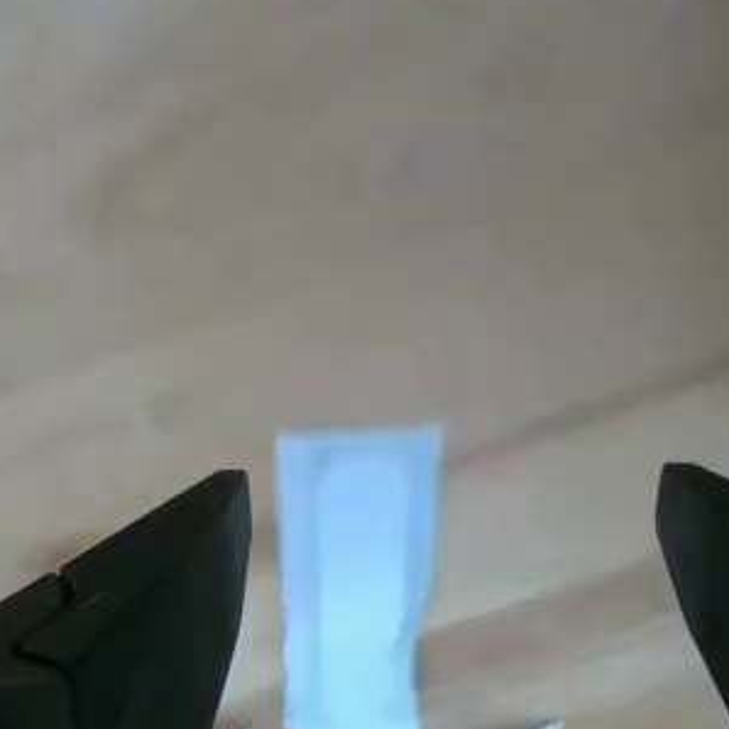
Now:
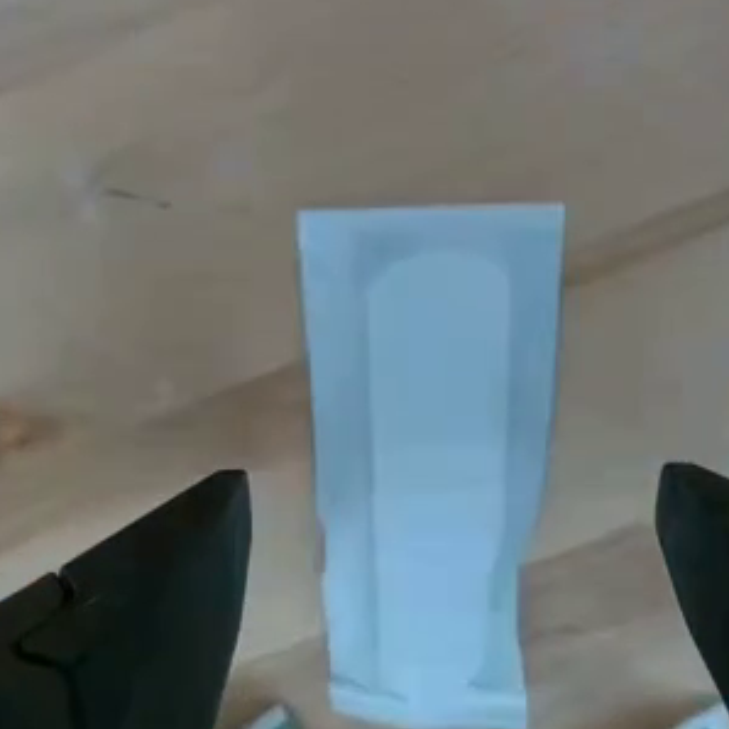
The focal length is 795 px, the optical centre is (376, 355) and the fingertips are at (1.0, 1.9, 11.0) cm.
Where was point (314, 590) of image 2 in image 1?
[278, 654]
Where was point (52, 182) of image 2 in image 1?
[119, 413]
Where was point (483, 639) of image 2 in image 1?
[390, 683]
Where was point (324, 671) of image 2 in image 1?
[281, 707]
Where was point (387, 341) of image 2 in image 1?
[330, 507]
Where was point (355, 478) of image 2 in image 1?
[308, 586]
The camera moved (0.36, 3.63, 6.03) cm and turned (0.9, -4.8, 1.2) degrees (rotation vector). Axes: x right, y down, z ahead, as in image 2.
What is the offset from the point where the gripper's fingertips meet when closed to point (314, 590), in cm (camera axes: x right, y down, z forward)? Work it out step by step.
Same point in image 1: (278, 654)
Lens distortion: small
Corrected for the turn = (278, 654) rotated by (-0.9, 4.8, -1.2) degrees = (351, 668)
Disparity in y = 668 - 590 = 78 px
Pixels from centre = 668 - 355 = 313 px
Depth = (focal length · move down - pixels from centre · move ahead) / disparity = (795 · 3.63 - 313 · 6.03) / 78 = (2885.85 - 1887.39) / 78 = 998.46 / 78 = 12.8 cm
Right of the camera = (x - centre x) · depth / focal length = (314 - 376) · 12.8 / 795 = -1.0 cm
Down from the camera = (y - centre y) · depth / focal length = (590 - 355) · 12.8 / 795 = 3.8 cm
Offset = (right, down, depth) - fingertips = (-1.0, 3.8, 12.8) - (1.0, 1.9, 11.0) = (-2.0, 1.9, 1.8) cm
Between the fingers? no
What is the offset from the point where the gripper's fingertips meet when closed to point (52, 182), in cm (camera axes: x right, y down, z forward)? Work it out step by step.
Same point in image 1: (119, 413)
Lens distortion: small
Corrected for the turn = (119, 413) rotated by (-0.9, 4.8, -1.2) degrees = (192, 429)
Disparity in y = 429 - 182 = 247 px
Pixels from centre = 429 - 355 = 74 px
Depth = (focal length · move down - pixels from centre · move ahead) / disparity = (795 · 3.63 - 74 · 6.03) / 247 = (2885.85 - 446.22) / 247 = 2439.63 / 247 = 9.9 cm
Right of the camera = (x - centre x) · depth / focal length = (52 - 376) · 9.9 / 795 = -4.0 cm
Down from the camera = (y - centre y) · depth / focal length = (182 - 355) · 9.9 / 795 = -2.2 cm
Offset = (right, down, depth) - fingertips = (-4.0, -2.2, 9.9) - (1.0, 1.9, 11.0) = (-5.0, -4.1, -1.1) cm
Between the fingers? no
